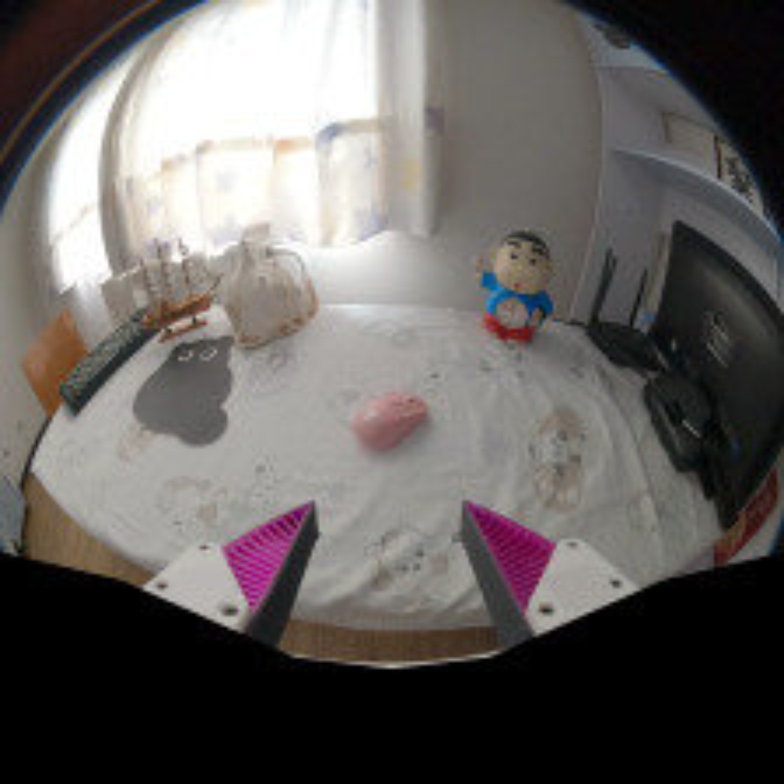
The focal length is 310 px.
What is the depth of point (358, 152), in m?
0.536
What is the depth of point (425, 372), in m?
0.510
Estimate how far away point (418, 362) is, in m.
0.530
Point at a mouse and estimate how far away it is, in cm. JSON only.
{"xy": [390, 418], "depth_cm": 39.2}
